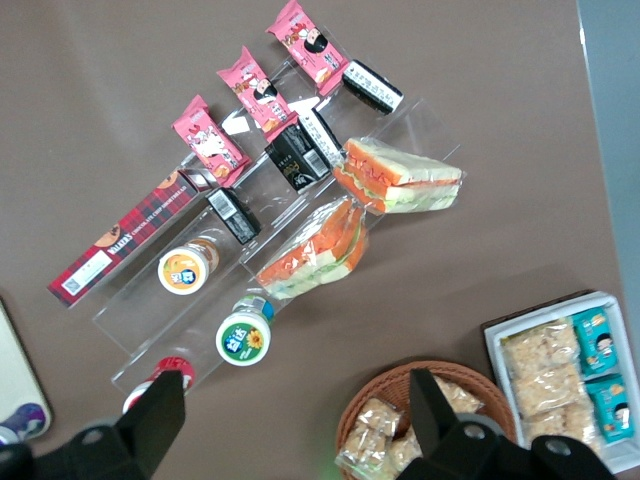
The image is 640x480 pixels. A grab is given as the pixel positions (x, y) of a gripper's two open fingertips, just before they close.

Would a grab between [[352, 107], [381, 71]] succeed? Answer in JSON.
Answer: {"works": true}

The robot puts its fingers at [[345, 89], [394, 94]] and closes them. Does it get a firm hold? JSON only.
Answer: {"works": false, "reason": "too_narrow"}

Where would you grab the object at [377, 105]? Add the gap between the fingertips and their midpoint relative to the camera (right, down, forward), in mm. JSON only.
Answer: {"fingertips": [[337, 72], [400, 108]], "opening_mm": 88, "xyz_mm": [55, -185, 474]}

